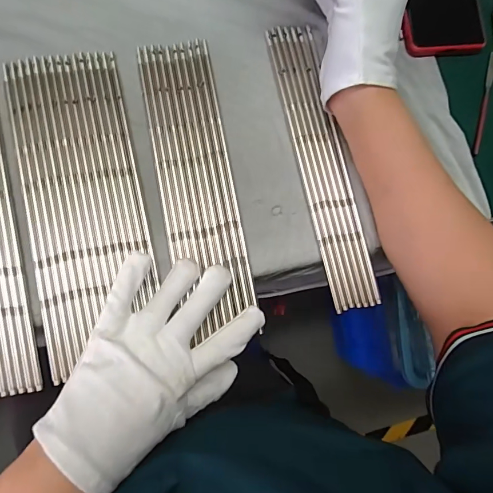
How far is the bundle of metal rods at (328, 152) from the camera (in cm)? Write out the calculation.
Opposite edges: (285, 26), (359, 307)
Real span ~ 25.2 cm
Span in pixels = sqrt((359 - 285)**2 + (307 - 26)**2) = 291 px
Focal length ~ 370 px
Distance = focal length * real span / span in pixels = 370 * 25.2 / 291 = 32.0 cm
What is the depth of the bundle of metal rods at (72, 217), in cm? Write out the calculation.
Opposite edges: (15, 60), (68, 376)
Real span ~ 25.6 cm
Span in pixels = sqrt((68 - 15)**2 + (376 - 60)**2) = 320 px
Distance = focal length * real span / span in pixels = 370 * 25.6 / 320 = 29.6 cm
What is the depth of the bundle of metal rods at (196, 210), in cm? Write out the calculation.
Opposite edges: (167, 46), (221, 326)
Real span ~ 23.7 cm
Span in pixels = sqrt((221 - 167)**2 + (326 - 46)**2) = 285 px
Distance = focal length * real span / span in pixels = 370 * 23.7 / 285 = 30.8 cm
